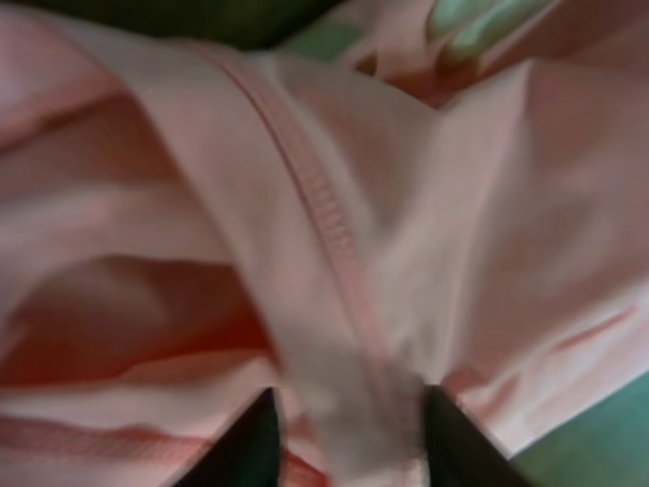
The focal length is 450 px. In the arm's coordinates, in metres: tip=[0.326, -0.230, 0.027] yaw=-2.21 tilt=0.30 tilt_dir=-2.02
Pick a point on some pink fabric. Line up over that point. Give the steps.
Pink fabric: at (547, 185)
Spot straight below the gripper: (352, 410)
Gap right in the image ≈ 0.068 m
Gap up in the image ≈ 0.036 m
Image right, in the arm's axes = (cos(yaw), sin(yaw)) = (cos(-2.21), sin(-2.21)) = (-0.597, -0.803)
Image up, in the arm's axes = (-sin(yaw), cos(yaw)) = (0.803, -0.597)
Move = gap right × image right + gap up × image up = 0.068 × (-0.597, -0.803) + 0.036 × (0.803, -0.597) = (-0.012, -0.076) m
Target = tip + move = (0.326, -0.230) + (-0.012, -0.076) = (0.314, -0.306) m
Distance to move = √((-0.012)² + (-0.076)²) = 0.077 m
Already lined up (within 0.02 m)? 0.077 ≥ 0.02, so no
